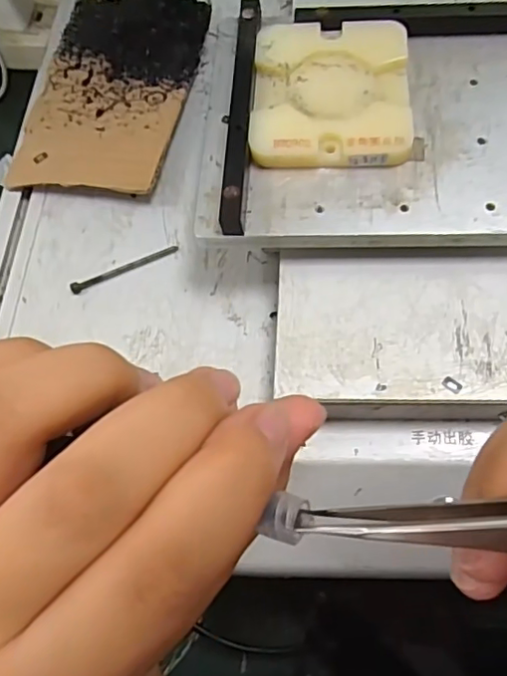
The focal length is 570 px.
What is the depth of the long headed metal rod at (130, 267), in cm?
30.5
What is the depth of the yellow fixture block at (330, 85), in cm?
29.0
